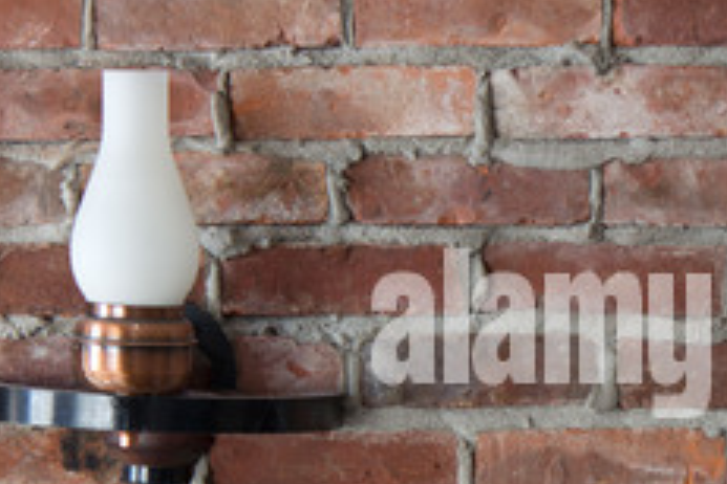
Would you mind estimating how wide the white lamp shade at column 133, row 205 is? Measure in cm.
roughly 8 centimetres

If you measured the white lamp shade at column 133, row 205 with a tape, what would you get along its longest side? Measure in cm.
roughly 17 centimetres

